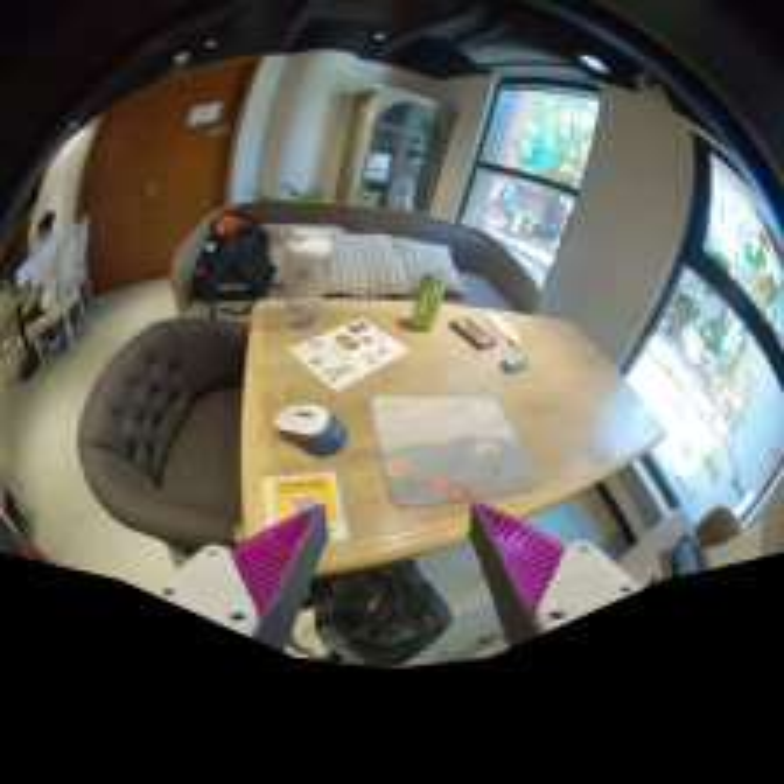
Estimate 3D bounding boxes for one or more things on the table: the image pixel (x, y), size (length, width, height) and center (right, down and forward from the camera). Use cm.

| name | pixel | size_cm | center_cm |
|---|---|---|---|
| white and blue mouse | [313, 428] | [10.4, 6.1, 4.0] | [-12.1, 5.5, 44.1] |

